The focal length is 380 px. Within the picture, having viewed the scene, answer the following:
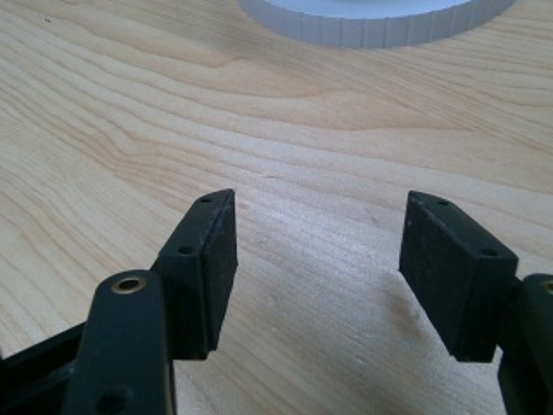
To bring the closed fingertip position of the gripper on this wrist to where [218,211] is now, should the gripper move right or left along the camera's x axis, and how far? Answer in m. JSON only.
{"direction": "left", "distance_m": 0.027}

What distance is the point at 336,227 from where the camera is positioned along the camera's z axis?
12.9cm

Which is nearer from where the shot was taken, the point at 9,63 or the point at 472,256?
the point at 472,256

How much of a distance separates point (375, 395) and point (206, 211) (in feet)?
0.219

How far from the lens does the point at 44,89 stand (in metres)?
0.195

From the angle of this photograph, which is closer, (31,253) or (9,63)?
(31,253)

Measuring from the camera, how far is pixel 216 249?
0.269 ft

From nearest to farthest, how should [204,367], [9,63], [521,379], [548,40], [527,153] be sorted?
[521,379]
[204,367]
[527,153]
[548,40]
[9,63]

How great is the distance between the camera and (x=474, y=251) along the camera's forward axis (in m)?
0.071

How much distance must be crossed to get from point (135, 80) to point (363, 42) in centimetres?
11.3

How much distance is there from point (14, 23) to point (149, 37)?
98mm

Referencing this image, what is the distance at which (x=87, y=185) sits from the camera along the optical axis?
15.5 centimetres

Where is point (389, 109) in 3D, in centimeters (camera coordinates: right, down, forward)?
(4.7, -4.1, 15.4)

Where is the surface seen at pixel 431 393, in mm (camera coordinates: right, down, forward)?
(41, 50, 99)

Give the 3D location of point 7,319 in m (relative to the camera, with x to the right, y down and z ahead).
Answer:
(-0.090, 0.037, 0.128)

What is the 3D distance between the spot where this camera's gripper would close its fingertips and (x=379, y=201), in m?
0.032

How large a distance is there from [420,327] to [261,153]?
8.6 centimetres

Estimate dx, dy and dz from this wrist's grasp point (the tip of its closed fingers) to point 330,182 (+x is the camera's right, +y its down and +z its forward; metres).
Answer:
(0.007, -0.016, 0.027)

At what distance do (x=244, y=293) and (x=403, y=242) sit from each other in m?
0.054

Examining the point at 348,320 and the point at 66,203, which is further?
the point at 66,203

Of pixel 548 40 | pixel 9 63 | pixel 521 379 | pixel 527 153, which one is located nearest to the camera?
pixel 521 379

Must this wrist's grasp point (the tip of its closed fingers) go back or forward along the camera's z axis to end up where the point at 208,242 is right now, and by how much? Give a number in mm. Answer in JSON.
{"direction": "back", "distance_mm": 33}

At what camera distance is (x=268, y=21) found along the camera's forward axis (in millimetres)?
194

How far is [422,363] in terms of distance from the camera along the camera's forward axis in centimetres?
10.3

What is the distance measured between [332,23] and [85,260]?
0.146m

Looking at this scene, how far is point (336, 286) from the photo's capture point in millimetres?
118

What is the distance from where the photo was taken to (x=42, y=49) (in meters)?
0.216
